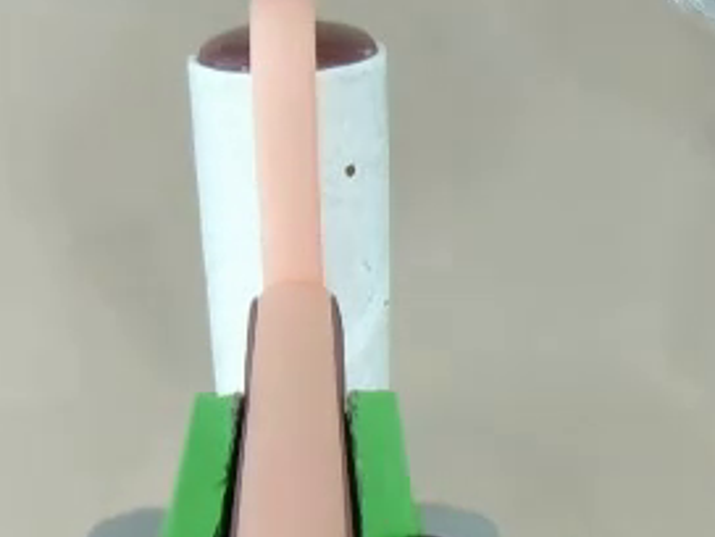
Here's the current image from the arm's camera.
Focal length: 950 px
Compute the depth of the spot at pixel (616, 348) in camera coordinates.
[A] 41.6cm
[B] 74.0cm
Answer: A
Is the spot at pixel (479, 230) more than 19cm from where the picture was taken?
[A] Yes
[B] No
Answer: A
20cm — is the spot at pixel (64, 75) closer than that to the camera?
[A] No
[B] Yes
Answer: A
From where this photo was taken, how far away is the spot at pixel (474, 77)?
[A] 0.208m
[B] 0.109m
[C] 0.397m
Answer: C
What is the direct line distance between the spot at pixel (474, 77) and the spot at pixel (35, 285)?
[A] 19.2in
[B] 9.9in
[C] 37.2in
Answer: B
